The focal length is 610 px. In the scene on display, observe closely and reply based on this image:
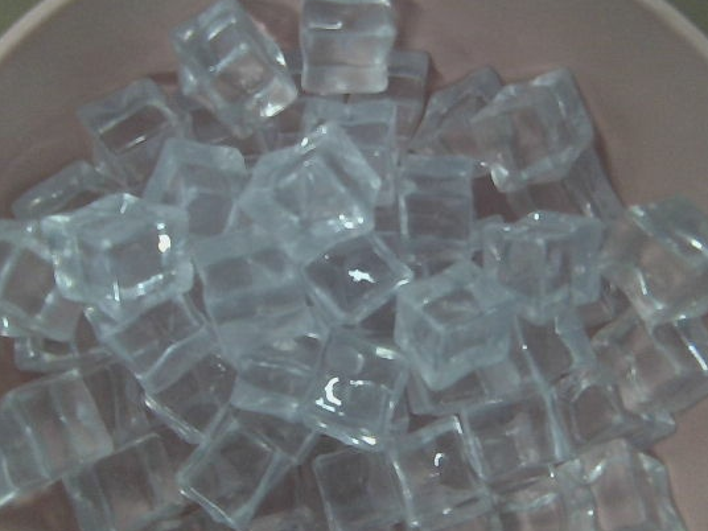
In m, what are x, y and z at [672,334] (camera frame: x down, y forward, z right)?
(0.019, 0.165, 0.086)

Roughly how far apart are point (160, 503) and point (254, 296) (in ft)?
0.206

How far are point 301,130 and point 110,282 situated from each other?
0.210 ft

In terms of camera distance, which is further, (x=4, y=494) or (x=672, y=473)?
(x=672, y=473)

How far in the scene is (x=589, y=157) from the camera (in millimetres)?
177

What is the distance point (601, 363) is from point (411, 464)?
0.060m

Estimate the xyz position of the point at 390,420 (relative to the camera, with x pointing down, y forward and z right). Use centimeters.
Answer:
(4.1, 16.4, 1.0)

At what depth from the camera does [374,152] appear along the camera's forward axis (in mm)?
166

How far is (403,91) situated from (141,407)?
0.111 m

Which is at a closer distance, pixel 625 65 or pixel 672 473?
pixel 625 65

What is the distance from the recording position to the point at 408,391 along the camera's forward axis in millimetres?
165

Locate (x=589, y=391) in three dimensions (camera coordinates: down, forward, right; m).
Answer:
(0.035, 0.170, 0.065)

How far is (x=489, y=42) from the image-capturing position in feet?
0.552

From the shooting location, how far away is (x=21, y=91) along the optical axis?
13.3cm

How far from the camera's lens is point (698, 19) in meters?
0.223

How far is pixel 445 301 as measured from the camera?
0.162 meters

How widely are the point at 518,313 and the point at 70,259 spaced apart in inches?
4.42

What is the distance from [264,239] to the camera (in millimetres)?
153

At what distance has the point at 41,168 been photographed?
0.482 ft

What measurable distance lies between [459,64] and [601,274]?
72 millimetres
